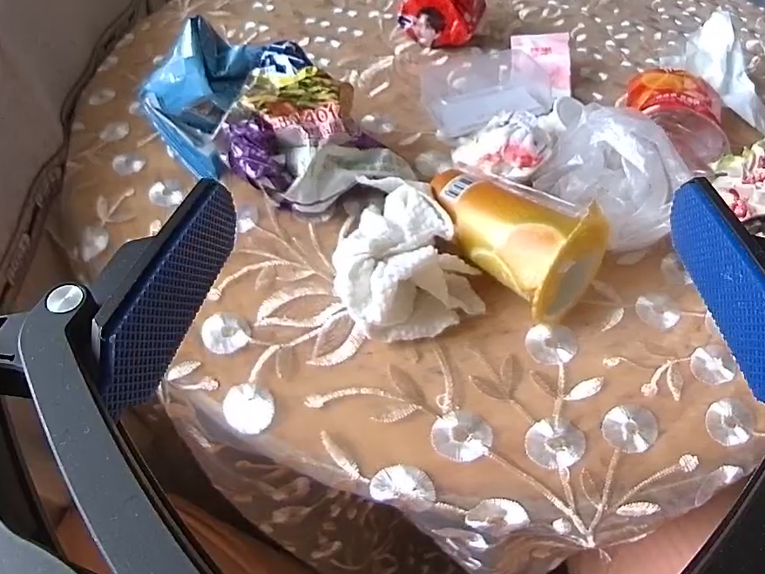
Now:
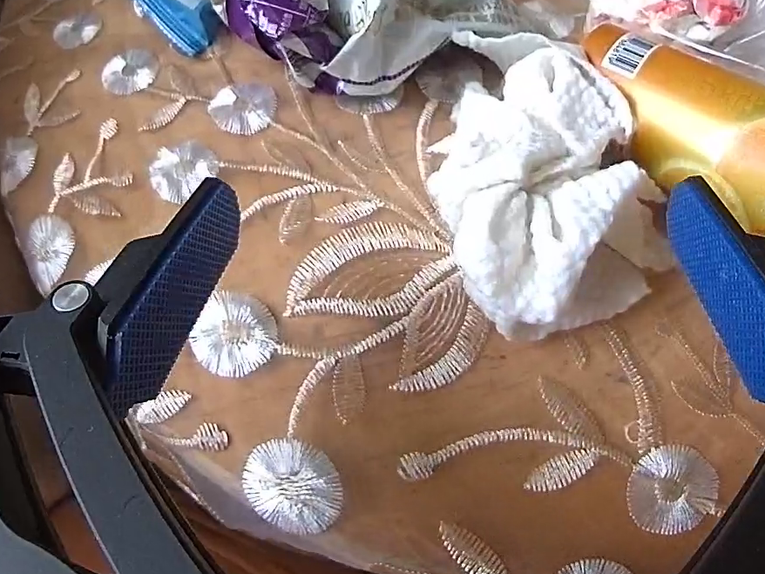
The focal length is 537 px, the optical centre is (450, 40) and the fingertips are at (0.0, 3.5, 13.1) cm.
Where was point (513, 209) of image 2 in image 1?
[364, 267]
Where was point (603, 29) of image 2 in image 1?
[448, 172]
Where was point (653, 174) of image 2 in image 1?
[467, 257]
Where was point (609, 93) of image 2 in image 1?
[439, 211]
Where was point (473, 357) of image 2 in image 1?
[354, 351]
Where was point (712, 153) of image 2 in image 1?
[496, 244]
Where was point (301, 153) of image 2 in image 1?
[271, 243]
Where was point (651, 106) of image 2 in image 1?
[466, 217]
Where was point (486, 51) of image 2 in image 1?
[376, 187]
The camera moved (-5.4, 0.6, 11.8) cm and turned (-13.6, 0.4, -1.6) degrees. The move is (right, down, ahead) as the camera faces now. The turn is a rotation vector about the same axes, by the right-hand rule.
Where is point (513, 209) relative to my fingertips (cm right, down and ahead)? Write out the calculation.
Match in image 1: (364, 267)
Lens distortion: too large to triangulate
Depth ≈ 11.0 cm
Right of the camera = (x − centre x) × depth / focal length = (513 − 450) × 11.0 / 537 = 1.3 cm
Down from the camera = (y − centre y) × depth / focal length = (209 − 40) × 11.0 / 537 = 3.5 cm
From the fingertips = (right, down, depth) − fingertips = (1.3, 3.5, 11.0) − (0.0, 3.5, 13.1) = (1.3, 0.0, -2.1) cm
Is that point where the fingertips would close? yes
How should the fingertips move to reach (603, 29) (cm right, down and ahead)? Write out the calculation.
Match in image 1: (448, 172)
Lens distortion: small
Without the rotation = (448, 172) rotated by (13.6, -0.4, 1.6) degrees = (443, 42)
Disparity in x = 443 − 603 = -160 px
Pixels from centre = 443 − 450 = -7 px
Depth = (focal length × move right − pixels from centre × move ahead) / disparity = (537 × (-5.4) − (-7) × 11.8) / (-160) = (-2899.8 − (-82.6)) / (-160) = -2817.2 / (-160) = 17.6 cm
Right of the camera ≈ 5.2 cm
Down from the camera ≈ -0.4 cm
From the fingertips = (right, down, depth) − fingertips = (5.2, -0.4, 17.6) − (0.0, 3.5, 13.1) = (5.2, -3.9, 4.5) cm
Is that point where the fingertips would close? no
